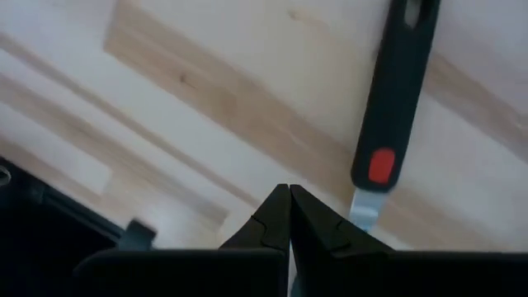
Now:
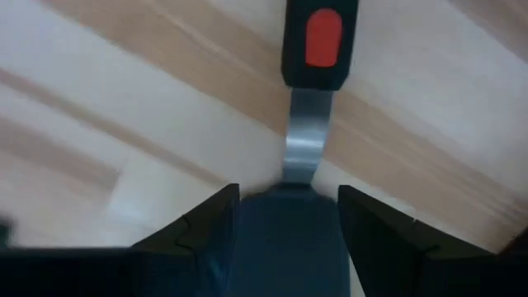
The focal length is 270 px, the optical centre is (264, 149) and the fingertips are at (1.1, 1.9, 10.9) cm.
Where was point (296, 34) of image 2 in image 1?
[364, 158]
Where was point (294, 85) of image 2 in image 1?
[360, 187]
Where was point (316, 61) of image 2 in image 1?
[375, 179]
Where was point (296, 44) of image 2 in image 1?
[363, 165]
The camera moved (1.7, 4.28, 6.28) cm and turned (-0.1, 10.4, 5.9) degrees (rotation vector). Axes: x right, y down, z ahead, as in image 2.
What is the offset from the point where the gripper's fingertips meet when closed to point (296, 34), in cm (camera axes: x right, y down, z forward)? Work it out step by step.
Same point in image 1: (364, 158)
Lens distortion: small
Corrected for the turn = (364, 158) rotated by (0.1, -10.4, -5.9) degrees = (312, 150)
Disparity in y = 150 − 34 = 116 px
Pixels from centre = 150 − 149 = 1 px
Depth = (focal length × move down − pixels from centre × move ahead) / disparity = (270 × 4.28 − 1 × 6.28) / 116 = (1155.6 − 6.28) / 116 = 1149.32 / 116 = 9.9 cm
Right of the camera = (x − centre x) × depth / focal length = (296 − 264) × 9.9 / 270 = 1.2 cm
Down from the camera = (y − centre y) × depth / focal length = (34 − 149) × 9.9 / 270 = -4.2 cm
From the fingertips = (right, down, depth) − fingertips = (1.2, -4.2, 9.9) − (1.1, 1.9, 10.9) = (0.1, -6.1, -1.0) cm
Between the fingers? no
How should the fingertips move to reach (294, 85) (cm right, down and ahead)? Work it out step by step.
Same point in image 1: (360, 187)
Lens distortion: small
Corrected for the turn = (360, 187) rotated by (0.1, -10.4, -5.9) degrees = (311, 178)
Disparity in y = 178 − 85 = 93 px
Pixels from centre = 178 − 149 = 29 px
Depth = (focal length × move down − pixels from centre × move ahead) / disparity = (270 × 4.28 − 29 × 6.28) / 93 = (1155.6 − 182.12) / 93 = 973.48 / 93 = 10.5 cm
Right of the camera = (x − centre x) × depth / focal length = (294 − 264) × 10.5 / 270 = 1.2 cm
Down from the camera = (y − centre y) × depth / focal length = (85 − 149) × 10.5 / 270 = -2.5 cm
From the fingertips = (right, down, depth) − fingertips = (1.2, -2.5, 10.5) − (1.1, 1.9, 10.9) = (0.1, -4.4, -0.4) cm
Between the fingers? no
